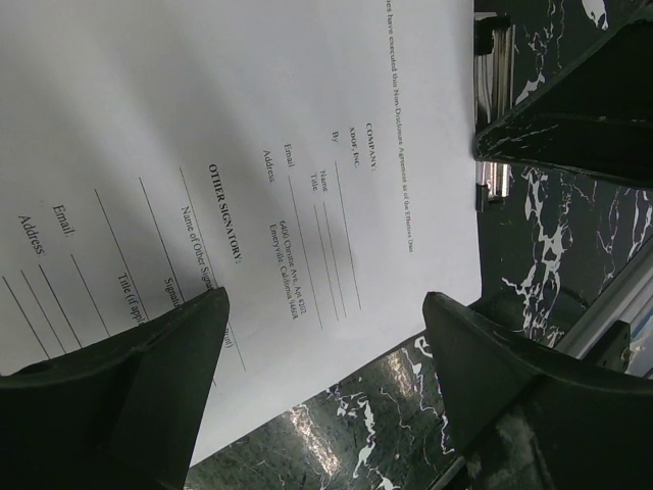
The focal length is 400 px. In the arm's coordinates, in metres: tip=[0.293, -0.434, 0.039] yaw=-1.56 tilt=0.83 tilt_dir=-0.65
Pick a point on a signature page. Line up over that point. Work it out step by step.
Signature page: pixel (256, 123)
Going straight down, the gripper lands at: (291, 282)
Offset right in the image: about -0.015 m
Offset up in the image: about 0.064 m
Image right, in the arm's axes = (cos(yaw), sin(yaw)) = (cos(-1.56), sin(-1.56)) = (0.011, -1.000)
Image up, in the arm's axes = (-sin(yaw), cos(yaw)) = (1.000, 0.011)
Move = offset right * image right + offset up * image up = -0.015 * (0.011, -1.000) + 0.064 * (1.000, 0.011) = (0.064, 0.016) m
Target = tip + move = (0.293, -0.434) + (0.064, 0.016) = (0.357, -0.418) m
Length of the move = sqrt(0.064^2 + 0.016^2) = 0.066 m
Lined up before the move (within 0.02 m)? 0.066 >= 0.02, so no
